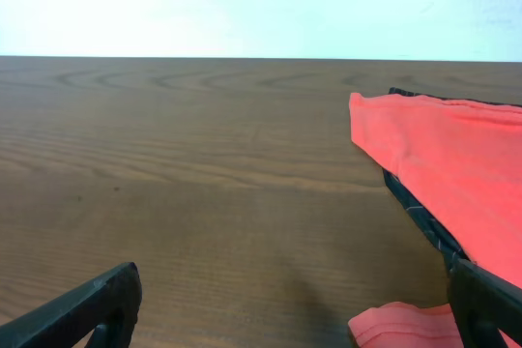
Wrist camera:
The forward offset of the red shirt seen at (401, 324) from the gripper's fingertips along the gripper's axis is 8 centimetres.
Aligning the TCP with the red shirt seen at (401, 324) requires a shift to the right.
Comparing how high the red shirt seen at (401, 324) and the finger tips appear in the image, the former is lower.
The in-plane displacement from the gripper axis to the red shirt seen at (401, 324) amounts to 7 centimetres right and 11 centimetres down.
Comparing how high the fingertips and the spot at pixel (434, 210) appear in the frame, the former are lower.
